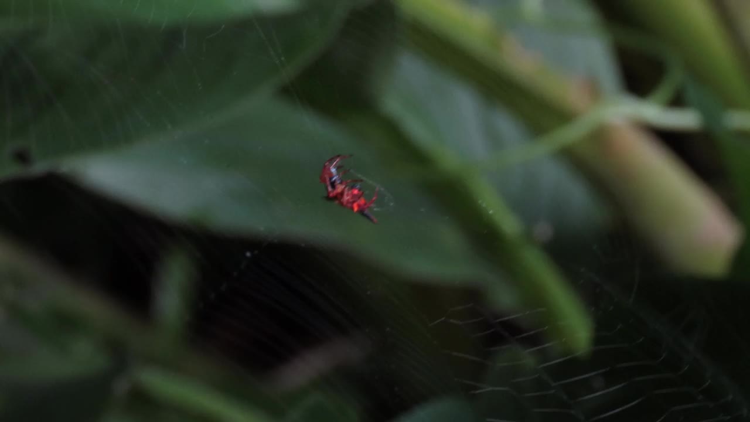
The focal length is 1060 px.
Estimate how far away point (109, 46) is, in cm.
12.5
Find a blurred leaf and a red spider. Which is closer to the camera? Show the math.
Blurred leaf: at (280, 189), depth ~ 14.9 cm
Red spider: at (344, 189), depth ~ 11.7 cm
Depths: 11.7 < 14.9
Answer: red spider
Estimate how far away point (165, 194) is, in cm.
16.4
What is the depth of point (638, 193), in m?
0.168
